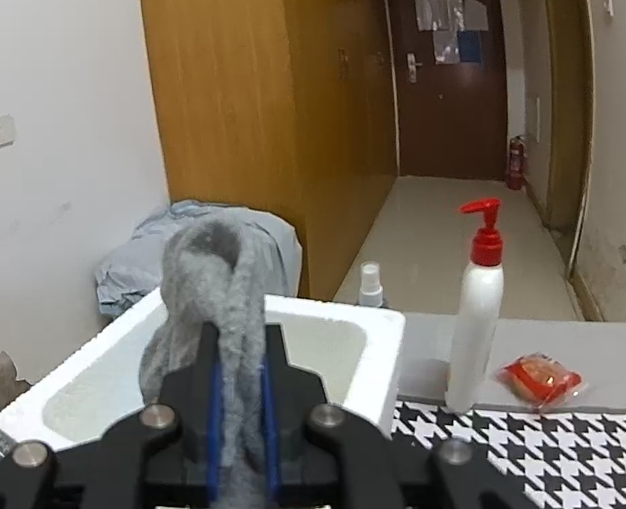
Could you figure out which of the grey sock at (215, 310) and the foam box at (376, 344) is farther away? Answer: foam box
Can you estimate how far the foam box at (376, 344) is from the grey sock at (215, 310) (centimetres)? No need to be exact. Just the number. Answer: 13
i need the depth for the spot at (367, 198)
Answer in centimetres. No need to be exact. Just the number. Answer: 255
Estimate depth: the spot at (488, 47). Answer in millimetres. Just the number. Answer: 3087
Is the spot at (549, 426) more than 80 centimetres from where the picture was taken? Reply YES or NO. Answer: NO.
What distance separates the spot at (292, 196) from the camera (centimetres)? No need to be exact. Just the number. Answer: 148
